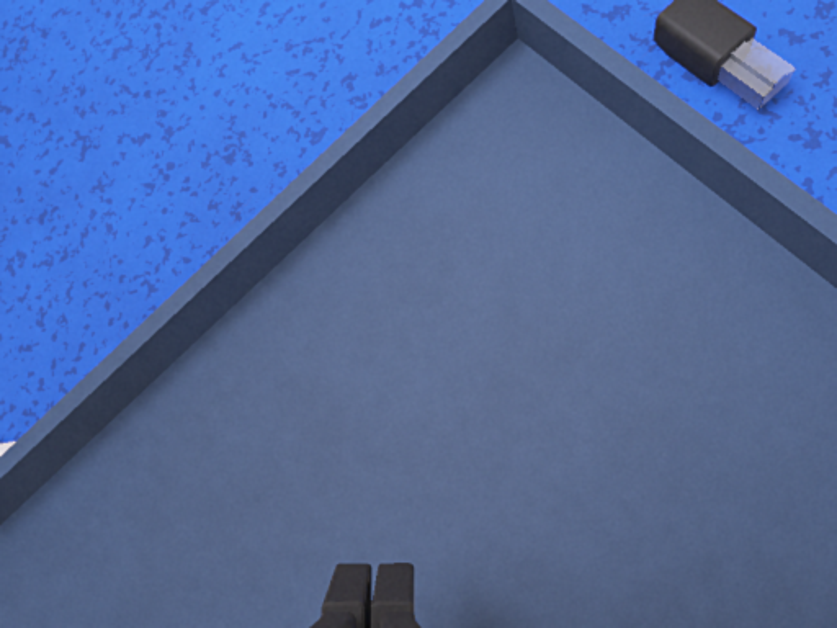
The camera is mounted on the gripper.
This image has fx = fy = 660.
* **nearer to end effector the surface at (107, 287) vs the surface at (265, 354):** the surface at (265, 354)
* **lateral and vertical end effector move to the plug:** 9.2 centimeters right, 13.3 centimeters up
* **required lateral move for the surface at (232, 221):** left
* **fingertips to the plug along approach axis:** 4.9 centimeters
* **the surface at (232, 221) forward distance from tips along the gripper's axis:** 9.3 centimeters
* **Camera frame vertical offset sign from the gripper's centerline for the surface at (232, 221):** up
